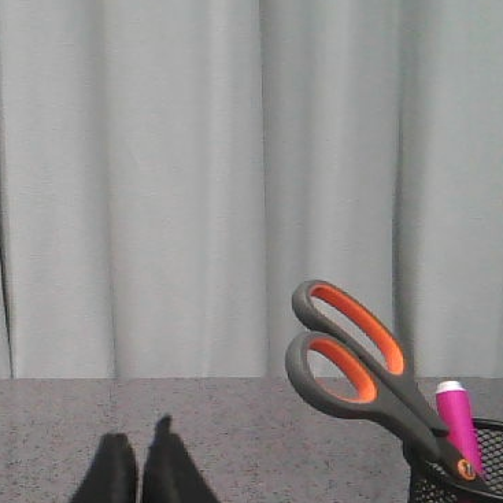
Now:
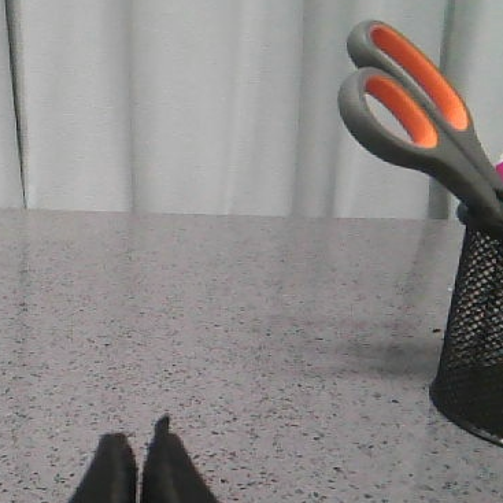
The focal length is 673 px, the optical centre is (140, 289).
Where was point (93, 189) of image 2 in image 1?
[78, 359]
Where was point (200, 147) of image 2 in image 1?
[177, 315]
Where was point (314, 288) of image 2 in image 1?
[288, 473]
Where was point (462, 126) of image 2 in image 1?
[399, 371]
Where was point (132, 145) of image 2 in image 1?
[113, 315]
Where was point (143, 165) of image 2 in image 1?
[124, 331]
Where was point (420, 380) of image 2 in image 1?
out of view
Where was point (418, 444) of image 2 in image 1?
out of view
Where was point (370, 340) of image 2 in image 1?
out of view
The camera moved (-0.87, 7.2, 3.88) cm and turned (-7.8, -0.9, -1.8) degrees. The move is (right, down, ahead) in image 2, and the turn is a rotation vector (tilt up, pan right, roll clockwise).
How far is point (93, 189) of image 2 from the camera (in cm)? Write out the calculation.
In image 1: (78, 359)
Lens distortion: small
Corrected for the turn = (78, 359) rotated by (7.8, 0.9, 1.8) degrees = (88, 265)
Disparity in y = 265 - 189 = 76 px
Pixels from centre = 265 - 289 = -24 px
Depth = (focal length * move down - pixels from centre * move ahead) / disparity = (673 * 7.2 - (-24) * 3.88) / 76 = (4845.6 - (-93.12)) / 76 = 4938.72 / 76 = 65.0 cm
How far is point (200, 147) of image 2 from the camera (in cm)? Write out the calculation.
In image 1: (177, 315)
Lens distortion: small
Corrected for the turn = (177, 315) rotated by (7.8, 0.9, 1.8) degrees = (188, 224)
Disparity in y = 224 - 147 = 77 px
Pixels from centre = 224 - 289 = -65 px
Depth = (focal length * move down - pixels from centre * move ahead) / disparity = (673 * 7.2 - (-65) * 3.88) / 77 = (4845.6 - (-252.2)) / 77 = 5097.8 / 77 = 66.2 cm
